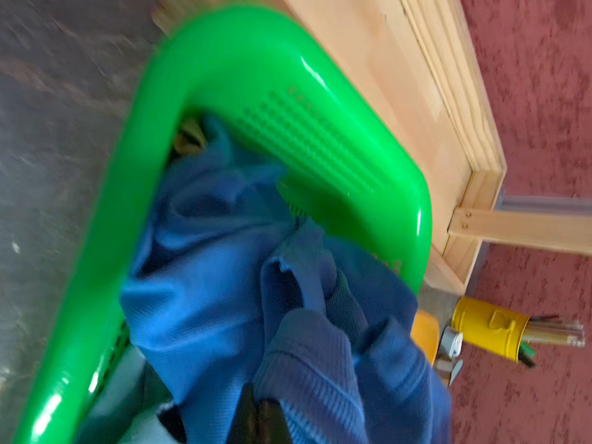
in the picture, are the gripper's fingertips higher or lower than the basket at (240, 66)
Lower.
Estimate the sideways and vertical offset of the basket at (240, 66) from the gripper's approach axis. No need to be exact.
Left: 1 cm and up: 10 cm.
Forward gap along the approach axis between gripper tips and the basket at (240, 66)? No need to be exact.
Roughly 9 cm.
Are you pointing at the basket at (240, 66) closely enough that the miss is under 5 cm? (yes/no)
no
